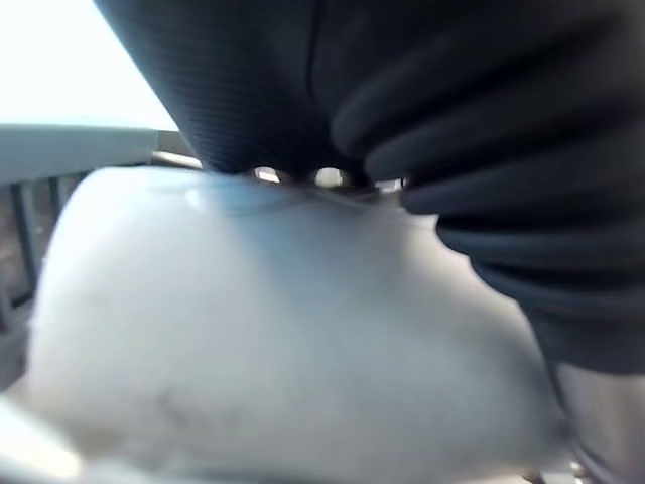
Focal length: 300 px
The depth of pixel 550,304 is 8 cm.
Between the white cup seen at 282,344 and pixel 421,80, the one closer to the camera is pixel 421,80.
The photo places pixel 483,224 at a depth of 8 cm.
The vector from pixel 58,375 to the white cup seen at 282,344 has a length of 7 cm.
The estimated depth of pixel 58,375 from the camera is 9 cm.
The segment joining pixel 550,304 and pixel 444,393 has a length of 4 cm.
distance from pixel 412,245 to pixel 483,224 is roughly 3 cm
